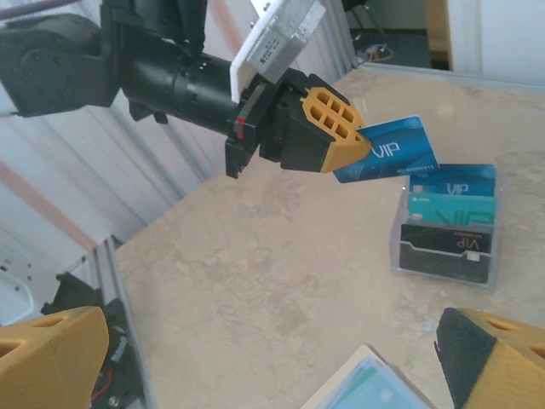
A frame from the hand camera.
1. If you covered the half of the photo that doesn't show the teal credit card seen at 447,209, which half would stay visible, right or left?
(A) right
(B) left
(A) right
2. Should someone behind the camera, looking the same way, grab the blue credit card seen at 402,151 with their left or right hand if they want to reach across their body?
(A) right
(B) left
(B) left
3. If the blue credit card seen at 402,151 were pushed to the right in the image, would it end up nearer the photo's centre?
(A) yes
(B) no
(B) no
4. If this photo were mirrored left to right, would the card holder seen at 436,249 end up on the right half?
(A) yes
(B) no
(B) no
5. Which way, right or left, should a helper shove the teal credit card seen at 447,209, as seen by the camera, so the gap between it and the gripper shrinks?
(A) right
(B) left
(B) left
